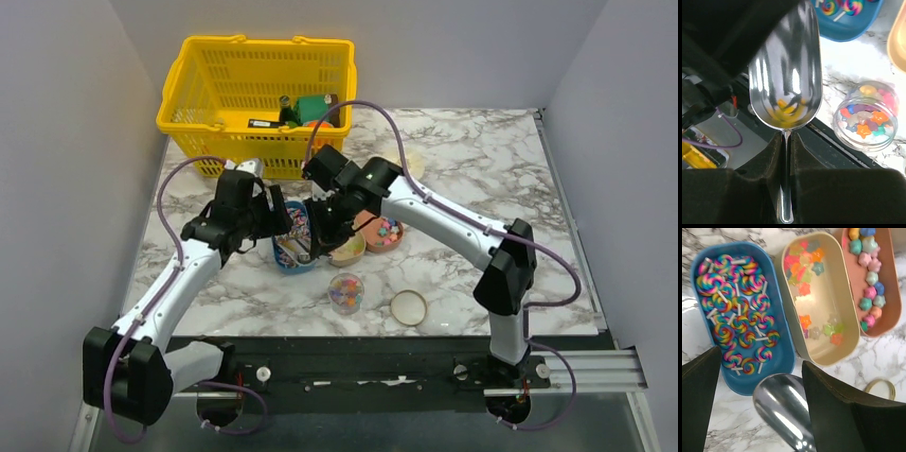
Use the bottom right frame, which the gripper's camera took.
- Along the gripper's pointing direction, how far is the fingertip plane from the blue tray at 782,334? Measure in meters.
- 0.101 meters
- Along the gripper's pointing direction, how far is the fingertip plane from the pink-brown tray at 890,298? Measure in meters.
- 0.192 meters
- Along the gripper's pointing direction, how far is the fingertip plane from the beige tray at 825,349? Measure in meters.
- 0.113 meters
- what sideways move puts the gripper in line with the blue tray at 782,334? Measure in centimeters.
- right by 2.8 centimeters
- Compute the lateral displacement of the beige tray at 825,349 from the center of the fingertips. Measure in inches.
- right by 4.2 inches
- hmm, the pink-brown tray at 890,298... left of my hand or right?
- right
